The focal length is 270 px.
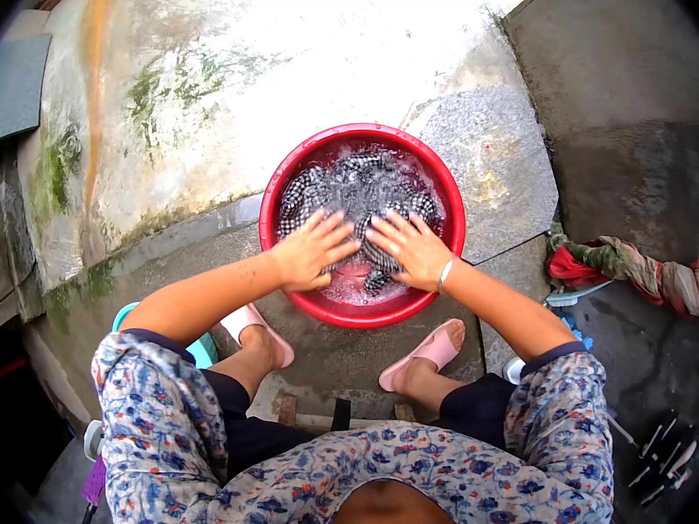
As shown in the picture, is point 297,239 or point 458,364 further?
point 458,364

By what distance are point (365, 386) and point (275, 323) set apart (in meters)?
0.29

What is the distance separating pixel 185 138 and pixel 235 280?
52.7 centimetres

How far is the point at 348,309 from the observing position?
547 mm

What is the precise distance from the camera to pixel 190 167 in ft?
1.92

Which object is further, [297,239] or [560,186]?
[560,186]

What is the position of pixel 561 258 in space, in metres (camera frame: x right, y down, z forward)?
(0.520, -0.007, 0.510)

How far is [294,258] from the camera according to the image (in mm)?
417

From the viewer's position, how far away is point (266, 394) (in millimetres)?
667

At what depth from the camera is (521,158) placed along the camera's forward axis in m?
0.54

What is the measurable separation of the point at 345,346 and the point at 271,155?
49.5 cm

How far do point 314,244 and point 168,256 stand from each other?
418 mm

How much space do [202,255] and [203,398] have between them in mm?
442

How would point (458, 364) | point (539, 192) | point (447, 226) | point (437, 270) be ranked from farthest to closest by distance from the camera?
point (458, 364), point (539, 192), point (447, 226), point (437, 270)

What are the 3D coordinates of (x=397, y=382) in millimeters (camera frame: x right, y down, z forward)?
(117, 296, 607)

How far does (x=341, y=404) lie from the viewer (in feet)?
1.54

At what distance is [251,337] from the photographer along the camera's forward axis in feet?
1.74

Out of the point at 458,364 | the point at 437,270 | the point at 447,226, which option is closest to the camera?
the point at 437,270

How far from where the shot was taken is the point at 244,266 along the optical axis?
0.34 metres

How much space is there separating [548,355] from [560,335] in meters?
0.03

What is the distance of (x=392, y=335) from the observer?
0.64 meters

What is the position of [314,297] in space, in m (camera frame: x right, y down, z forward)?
(-0.069, 0.069, 0.527)
